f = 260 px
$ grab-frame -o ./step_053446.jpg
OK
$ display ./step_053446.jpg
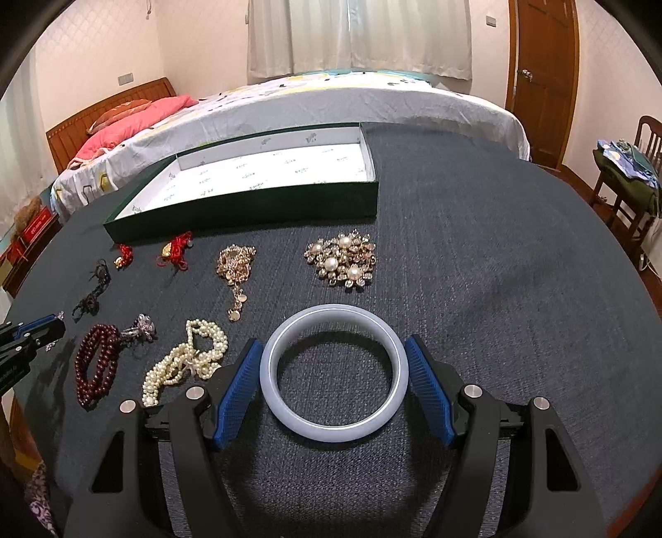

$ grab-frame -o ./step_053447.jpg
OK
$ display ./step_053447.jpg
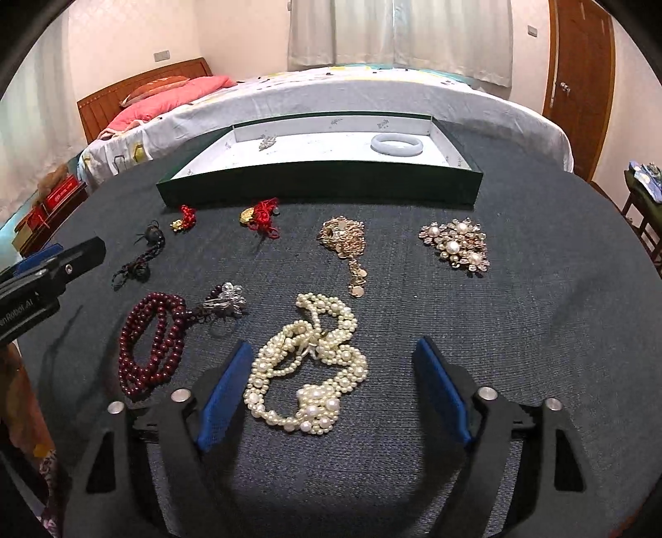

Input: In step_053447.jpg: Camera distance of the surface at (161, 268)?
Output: 17.5 cm
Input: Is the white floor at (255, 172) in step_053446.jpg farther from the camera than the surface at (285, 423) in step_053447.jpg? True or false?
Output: True
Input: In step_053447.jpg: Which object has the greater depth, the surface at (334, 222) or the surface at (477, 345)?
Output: The surface at (334, 222)
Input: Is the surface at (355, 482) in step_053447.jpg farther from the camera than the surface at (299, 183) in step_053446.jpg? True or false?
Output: False
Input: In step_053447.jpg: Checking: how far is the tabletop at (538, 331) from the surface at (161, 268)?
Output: 27.7 cm
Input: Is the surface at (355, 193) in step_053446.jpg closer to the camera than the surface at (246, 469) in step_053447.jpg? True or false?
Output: False
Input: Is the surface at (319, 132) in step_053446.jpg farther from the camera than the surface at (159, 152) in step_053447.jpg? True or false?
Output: False
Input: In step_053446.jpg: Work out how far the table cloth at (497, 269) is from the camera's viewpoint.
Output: 16.3 cm
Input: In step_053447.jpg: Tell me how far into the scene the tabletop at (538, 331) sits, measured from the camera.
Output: 11.5 cm
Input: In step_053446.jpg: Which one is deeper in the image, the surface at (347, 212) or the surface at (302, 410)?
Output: The surface at (347, 212)
